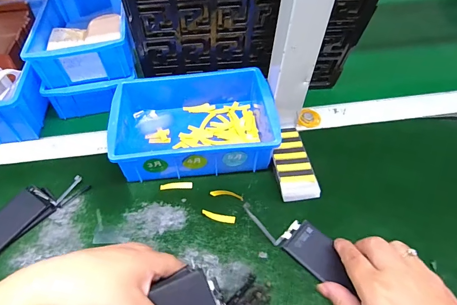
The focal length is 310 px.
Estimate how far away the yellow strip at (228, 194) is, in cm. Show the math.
Edges: (209, 192), (243, 197)
True size: about 4.1 cm
Size in the image = sqrt((243 - 209)^2 + (197 - 192)^2) = 34 px
Depth = focal length * true size / size in the image = 310 * 4.1 / 34 = 37.4 cm
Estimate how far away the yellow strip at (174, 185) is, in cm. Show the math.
Edges: (159, 187), (192, 185)
True size: about 4.1 cm
Size in the image = sqrt((192 - 159)^2 + (187 - 185)^2) = 33 px
Depth = focal length * true size / size in the image = 310 * 4.1 / 33 = 38.5 cm
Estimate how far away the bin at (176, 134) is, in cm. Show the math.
Edges: (107, 133), (279, 118)
True size: about 22.9 cm
Size in the image = sqrt((279 - 107)^2 + (133 - 118)^2) = 173 px
Depth = focal length * true size / size in the image = 310 * 22.9 / 173 = 41.0 cm
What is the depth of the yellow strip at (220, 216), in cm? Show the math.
Edges: (201, 213), (235, 221)
True size: about 3.9 cm
Size in the image = sqrt((235 - 201)^2 + (221 - 213)^2) = 35 px
Depth = focal length * true size / size in the image = 310 * 3.9 / 35 = 34.5 cm
